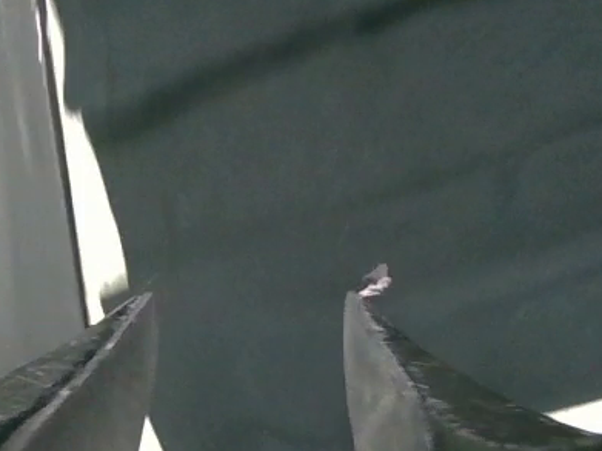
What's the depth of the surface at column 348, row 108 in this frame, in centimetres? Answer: The depth is 27.8 centimetres.
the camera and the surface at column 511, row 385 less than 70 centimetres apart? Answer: Yes
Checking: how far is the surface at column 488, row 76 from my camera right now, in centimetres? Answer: I'd say 26.7 centimetres.
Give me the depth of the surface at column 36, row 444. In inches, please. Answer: Somewhere near 2.9 inches.
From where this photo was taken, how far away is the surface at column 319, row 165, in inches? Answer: Close to 11.2 inches.
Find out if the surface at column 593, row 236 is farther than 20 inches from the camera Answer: No
